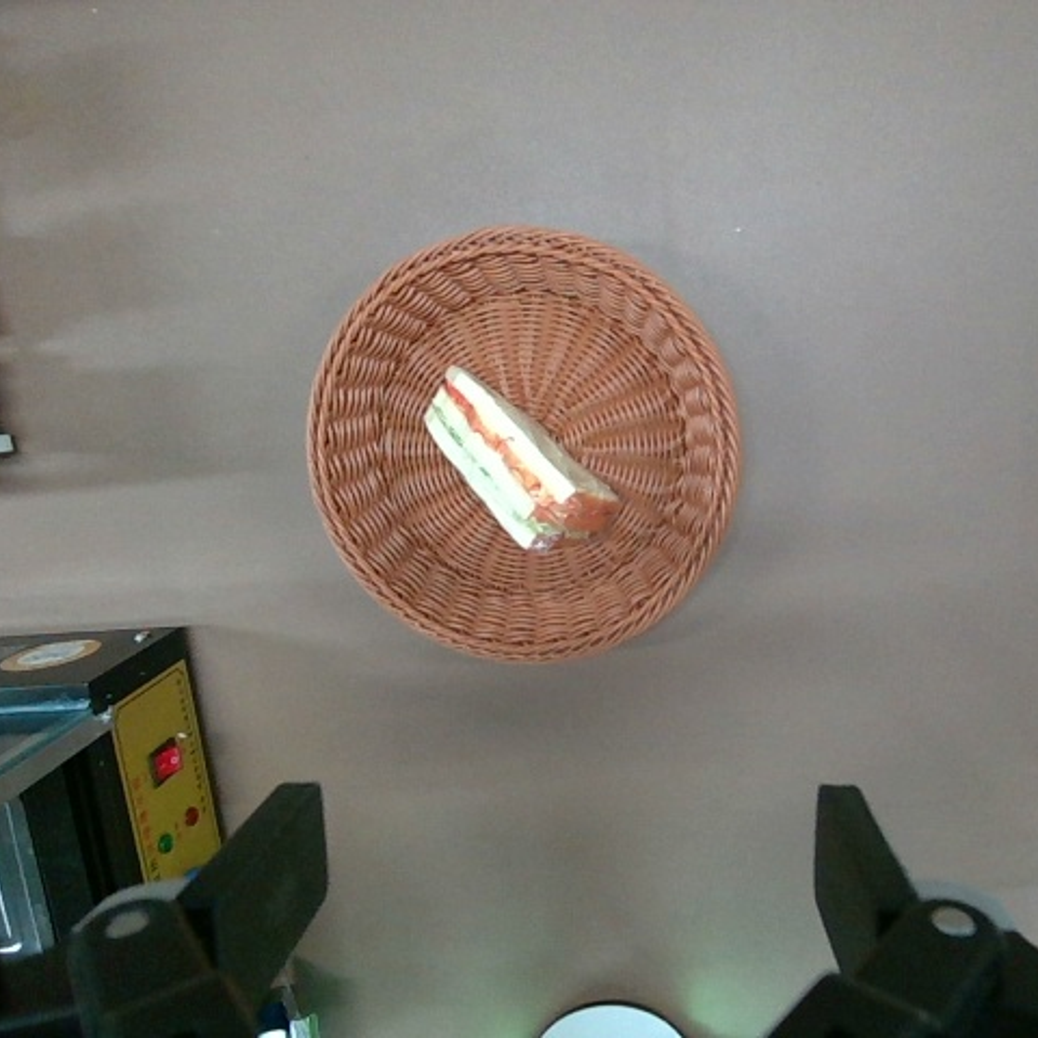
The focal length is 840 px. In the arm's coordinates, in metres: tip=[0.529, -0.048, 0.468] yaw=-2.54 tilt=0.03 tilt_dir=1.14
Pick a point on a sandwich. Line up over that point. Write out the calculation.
Sandwich: pixel (535, 487)
Where the gripper would land: (634, 488)
Offset right in the picture ≈ -0.057 m
Offset up in the picture ≈ 0.015 m
Picture right, in the arm's axes = (cos(yaw), sin(yaw)) = (cos(-2.54), sin(-2.54)) = (-0.824, -0.566)
Picture up, in the arm's axes = (-sin(yaw), cos(yaw)) = (0.566, -0.824)
Move = offset right × picture right + offset up × picture up = -0.057 × (-0.824, -0.566) + 0.015 × (0.566, -0.824) = (0.055, 0.020) m
Goal = tip + move = (0.529, -0.048) + (0.055, 0.020) = (0.584, -0.028) m
Length of the move = √(0.055² + 0.020²) = 0.059 m
Lined up before moving (within 0.02 m)? 0.059 ≥ 0.02, so no
